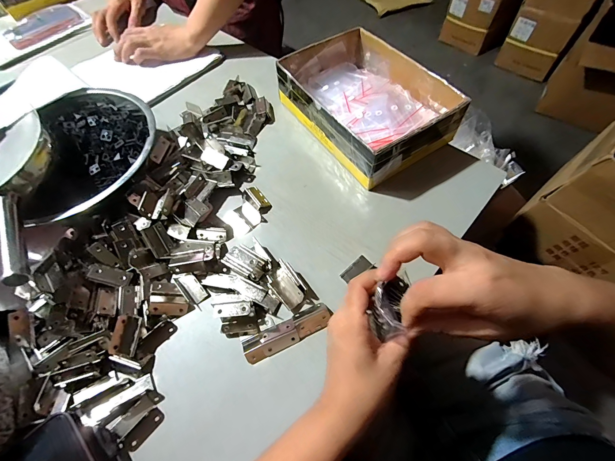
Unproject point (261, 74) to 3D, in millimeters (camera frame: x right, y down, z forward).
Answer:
(-88, -301, 585)

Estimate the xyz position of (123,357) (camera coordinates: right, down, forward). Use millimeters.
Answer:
(-199, 137, 327)

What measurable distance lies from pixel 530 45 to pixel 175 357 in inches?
85.67

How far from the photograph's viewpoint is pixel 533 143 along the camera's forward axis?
1.593 meters

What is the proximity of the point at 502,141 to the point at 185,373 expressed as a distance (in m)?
1.957

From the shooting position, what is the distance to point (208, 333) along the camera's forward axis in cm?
34.2

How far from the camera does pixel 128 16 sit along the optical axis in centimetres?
65.8

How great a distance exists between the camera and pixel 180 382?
31.9 centimetres

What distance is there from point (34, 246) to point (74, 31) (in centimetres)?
57.0

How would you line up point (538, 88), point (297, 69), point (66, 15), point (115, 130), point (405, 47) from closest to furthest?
point (115, 130)
point (297, 69)
point (66, 15)
point (538, 88)
point (405, 47)

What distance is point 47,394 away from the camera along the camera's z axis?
12.14 inches

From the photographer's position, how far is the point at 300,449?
238mm

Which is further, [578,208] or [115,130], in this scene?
[578,208]

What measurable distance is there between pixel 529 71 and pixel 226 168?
1993 mm

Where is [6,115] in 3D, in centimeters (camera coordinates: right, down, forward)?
(-42.7, -16.3, 43.1)

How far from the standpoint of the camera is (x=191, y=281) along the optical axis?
1.229 ft

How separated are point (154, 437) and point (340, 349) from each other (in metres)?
0.207

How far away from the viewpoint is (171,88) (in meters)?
0.573

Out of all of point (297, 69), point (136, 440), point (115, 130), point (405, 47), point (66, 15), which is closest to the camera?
point (136, 440)

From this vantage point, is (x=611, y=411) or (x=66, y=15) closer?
(x=611, y=411)

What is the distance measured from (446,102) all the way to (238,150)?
1.042ft

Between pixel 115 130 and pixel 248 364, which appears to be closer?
pixel 248 364

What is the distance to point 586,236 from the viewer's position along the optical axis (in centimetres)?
53.1
